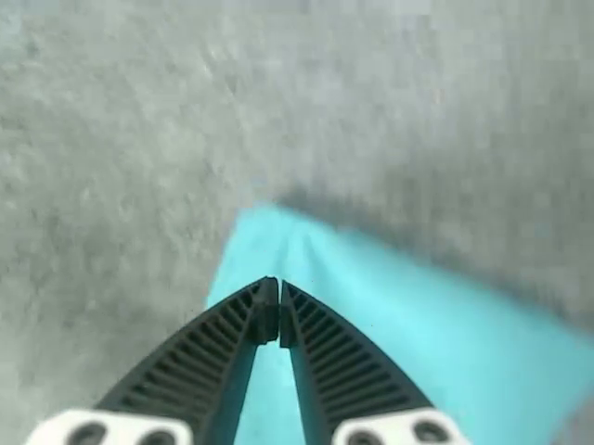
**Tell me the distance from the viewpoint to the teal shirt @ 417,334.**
7.7 inches.

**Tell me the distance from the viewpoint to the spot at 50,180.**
8.2 inches.

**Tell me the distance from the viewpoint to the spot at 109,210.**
8.1 inches.

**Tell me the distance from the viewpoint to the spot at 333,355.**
3.8 inches.

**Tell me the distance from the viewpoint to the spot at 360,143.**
7.7 inches.

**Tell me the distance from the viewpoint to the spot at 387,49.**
7.5 inches.

